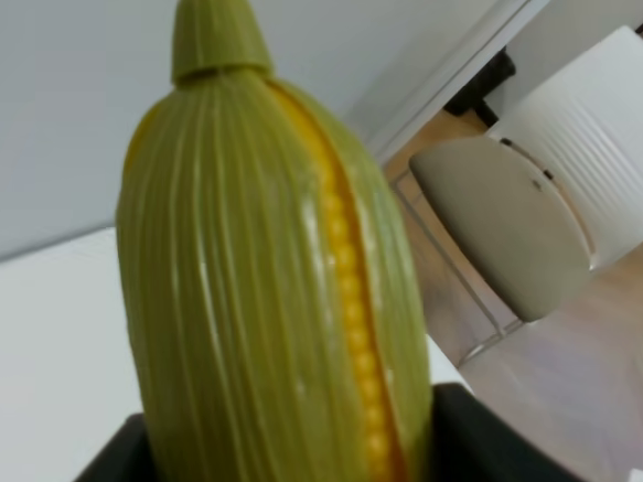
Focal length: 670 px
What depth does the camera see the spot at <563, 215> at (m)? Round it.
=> The camera is 1.58 meters from the spot at <563, 215>.
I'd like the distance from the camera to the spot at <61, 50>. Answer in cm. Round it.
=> Maybe 29 centimeters.
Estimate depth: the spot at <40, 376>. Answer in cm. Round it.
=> Looks like 36 centimeters.
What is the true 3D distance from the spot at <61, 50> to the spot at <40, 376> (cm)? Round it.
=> About 18 centimeters, straight-line.
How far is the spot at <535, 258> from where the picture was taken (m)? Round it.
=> The depth is 1.37 meters.
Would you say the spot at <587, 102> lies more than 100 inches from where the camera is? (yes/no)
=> no
